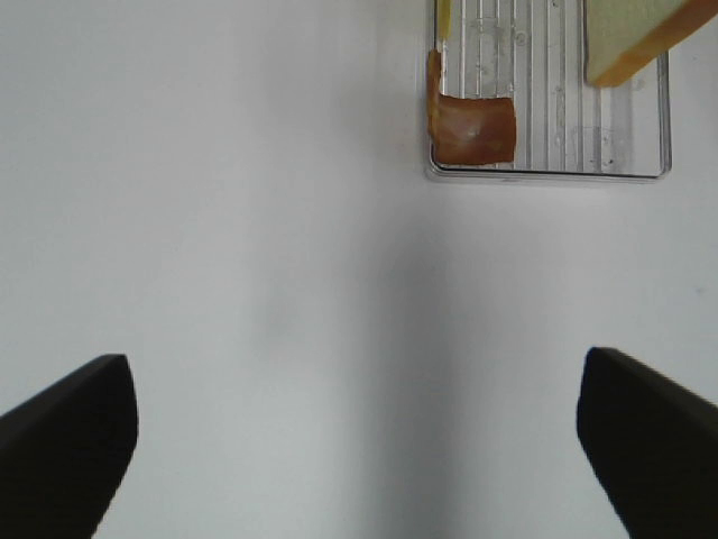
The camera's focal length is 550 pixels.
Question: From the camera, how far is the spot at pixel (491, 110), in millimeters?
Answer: It's 350 mm away.

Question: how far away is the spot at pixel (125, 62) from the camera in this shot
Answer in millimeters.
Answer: It's roughly 347 mm from the lens.

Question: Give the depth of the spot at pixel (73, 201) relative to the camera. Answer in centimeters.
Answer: Somewhere near 33.5 cm.

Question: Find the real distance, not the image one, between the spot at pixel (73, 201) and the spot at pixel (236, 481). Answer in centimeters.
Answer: Around 19.1 cm, point to point.

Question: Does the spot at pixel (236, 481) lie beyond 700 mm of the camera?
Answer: No.

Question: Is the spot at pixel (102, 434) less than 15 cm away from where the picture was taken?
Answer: Yes.

